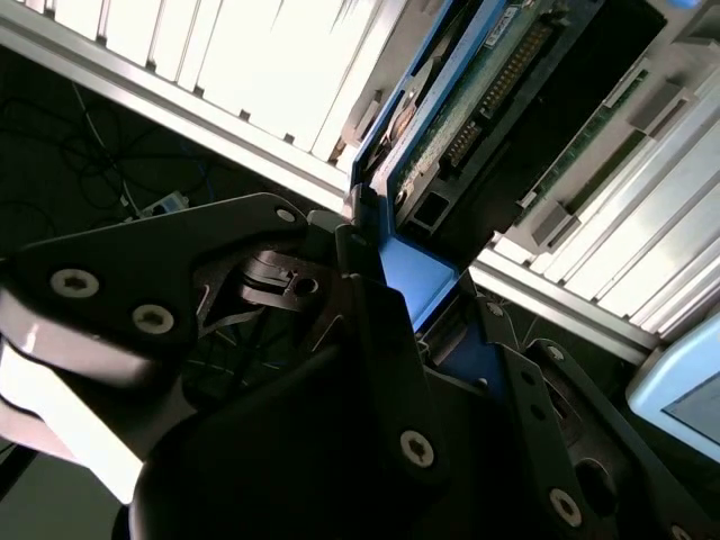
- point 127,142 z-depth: 122.5cm
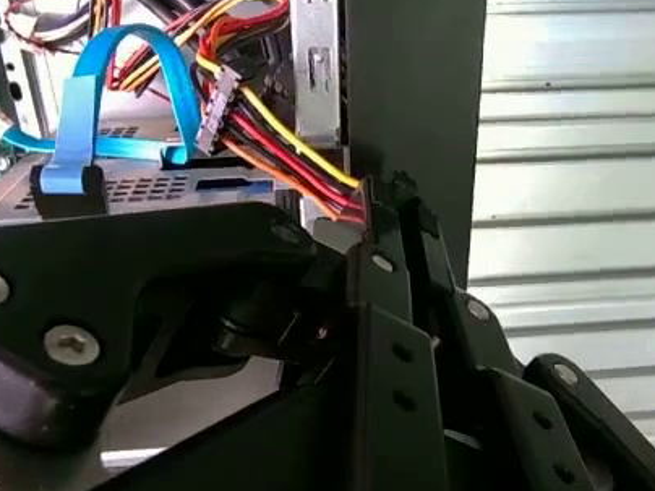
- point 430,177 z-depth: 17.9cm
